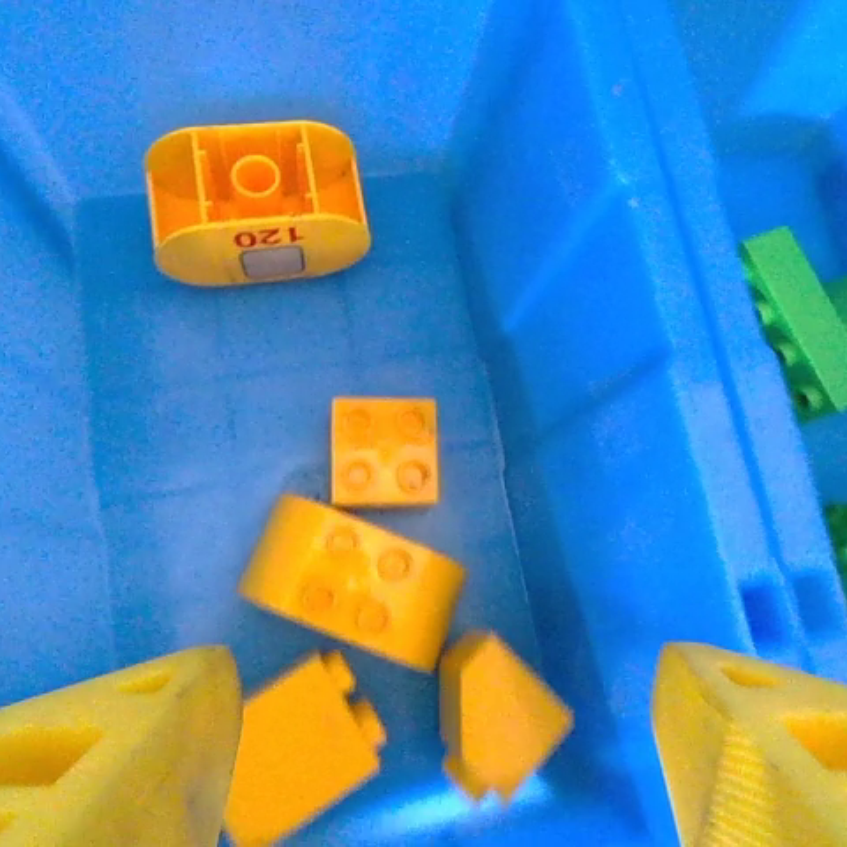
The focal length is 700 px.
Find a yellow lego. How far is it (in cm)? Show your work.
Pixel: (502, 719)
Edge pixels: (439, 672), (535, 768)
Size in the image = sqrt((535 - 439)**2 + (768 - 672)**2) = 136 px
Physical size ~ 3.6 cm
Depth = focal length * physical size / size in the image = 700 * 3.6 / 136 = 18.5 cm
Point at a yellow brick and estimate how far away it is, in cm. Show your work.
Pixel: (385, 440)
Edge pixels: (385, 399), (385, 505)
Size in the image = 505 - 399 = 106 px
Physical size ~ 3.1 cm
Depth = focal length * physical size / size in the image = 700 * 3.1 / 106 = 20.5 cm
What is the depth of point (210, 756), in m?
0.08
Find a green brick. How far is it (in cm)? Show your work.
Pixel: (828, 374)
Edge pixels: (769, 231), (842, 409)
Size in the image = sqrt((842 - 769)**2 + (409 - 231)**2) = 192 px
Physical size ~ 6.4 cm
Depth = focal length * physical size / size in the image = 700 * 6.4 / 192 = 23.3 cm
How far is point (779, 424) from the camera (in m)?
0.13
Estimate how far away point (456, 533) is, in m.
0.22
